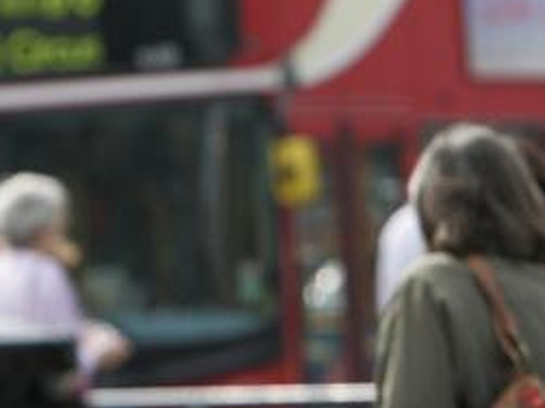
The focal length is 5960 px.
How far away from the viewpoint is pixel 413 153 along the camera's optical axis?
25888 millimetres

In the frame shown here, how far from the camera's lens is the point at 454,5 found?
87.9 feet

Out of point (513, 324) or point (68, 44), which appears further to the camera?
point (68, 44)

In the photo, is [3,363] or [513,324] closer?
[513,324]

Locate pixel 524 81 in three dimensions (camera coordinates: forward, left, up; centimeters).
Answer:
(2735, -116, 56)

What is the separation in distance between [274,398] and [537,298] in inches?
232

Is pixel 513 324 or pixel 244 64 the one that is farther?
pixel 244 64

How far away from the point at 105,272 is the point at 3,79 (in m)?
0.92

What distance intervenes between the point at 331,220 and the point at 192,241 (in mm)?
741

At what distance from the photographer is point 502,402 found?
31.7 ft

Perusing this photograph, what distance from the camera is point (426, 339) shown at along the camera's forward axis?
9.69 metres

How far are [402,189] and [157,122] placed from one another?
4.74 feet

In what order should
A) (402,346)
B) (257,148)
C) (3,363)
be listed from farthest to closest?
(257,148) → (3,363) → (402,346)

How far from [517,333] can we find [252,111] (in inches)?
586

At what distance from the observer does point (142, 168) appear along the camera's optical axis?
980 inches

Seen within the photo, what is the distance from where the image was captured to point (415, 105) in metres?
26.2

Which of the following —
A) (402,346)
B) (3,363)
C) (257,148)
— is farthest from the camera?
(257,148)

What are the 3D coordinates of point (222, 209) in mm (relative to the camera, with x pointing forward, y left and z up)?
(24791, 208, -23)

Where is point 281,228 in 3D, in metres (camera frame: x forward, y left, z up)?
(24.80, -0.04, -0.10)

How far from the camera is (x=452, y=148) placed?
10.2m

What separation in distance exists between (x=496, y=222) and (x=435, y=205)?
0.43 feet

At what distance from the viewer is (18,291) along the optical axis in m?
17.9

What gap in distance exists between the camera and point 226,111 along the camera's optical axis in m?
24.7
